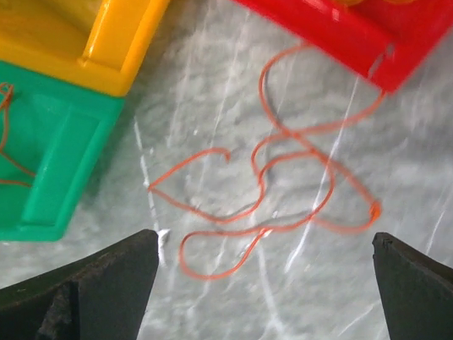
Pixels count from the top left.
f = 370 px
Give the distance from the end effector fingertips to the yellow bin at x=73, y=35.
A) 99 mm
B) 174 mm
C) 32 mm
D) 56 mm
B
